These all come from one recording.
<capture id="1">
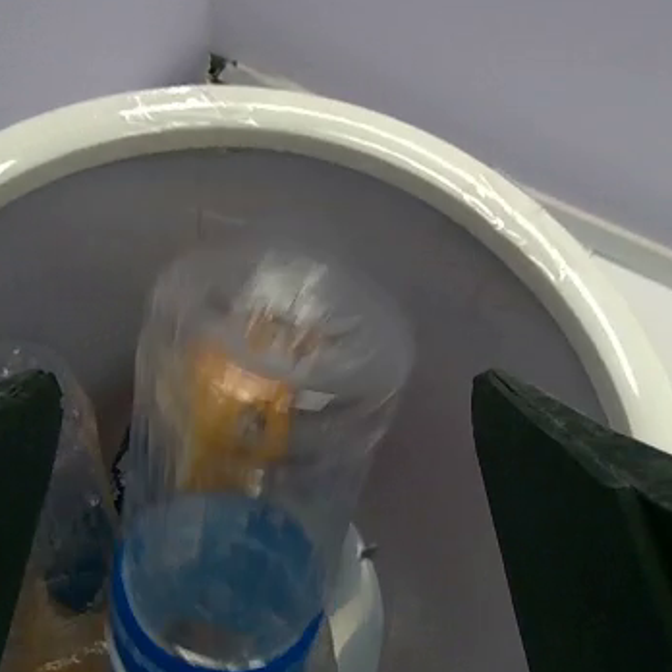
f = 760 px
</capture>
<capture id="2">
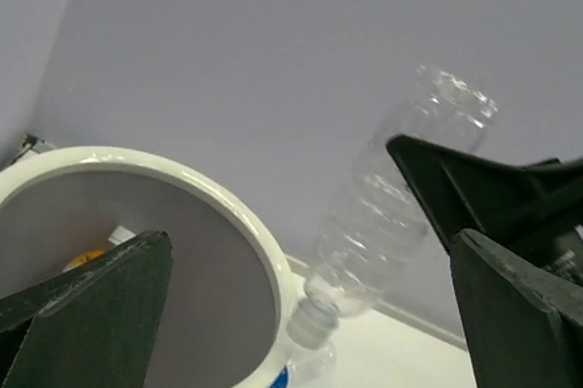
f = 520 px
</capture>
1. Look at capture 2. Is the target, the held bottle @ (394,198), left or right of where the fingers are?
Right.
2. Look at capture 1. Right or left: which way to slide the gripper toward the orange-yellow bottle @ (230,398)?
Left.
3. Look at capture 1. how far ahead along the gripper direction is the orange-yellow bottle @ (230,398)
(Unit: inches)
3.1 in.
